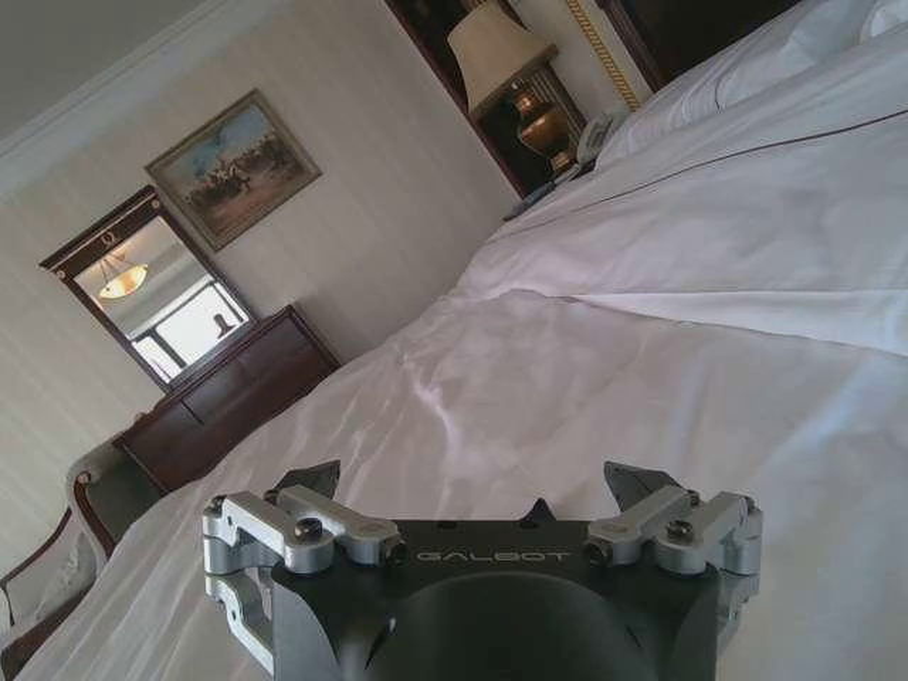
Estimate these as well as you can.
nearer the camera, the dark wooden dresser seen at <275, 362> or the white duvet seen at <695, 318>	white duvet
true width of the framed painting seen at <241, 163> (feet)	2.5
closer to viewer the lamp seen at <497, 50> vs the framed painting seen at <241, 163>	lamp
